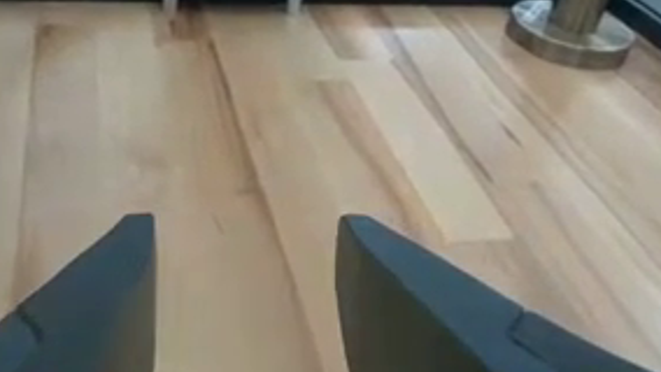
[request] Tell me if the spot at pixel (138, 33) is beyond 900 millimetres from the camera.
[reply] no
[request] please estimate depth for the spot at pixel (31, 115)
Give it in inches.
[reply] 18.1 inches
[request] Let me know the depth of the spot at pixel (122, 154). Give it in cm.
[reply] 44.6 centimetres
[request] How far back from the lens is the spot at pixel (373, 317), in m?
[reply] 0.095 metres
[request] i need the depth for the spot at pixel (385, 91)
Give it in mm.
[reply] 561 millimetres
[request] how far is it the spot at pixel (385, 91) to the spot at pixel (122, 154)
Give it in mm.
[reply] 206 millimetres
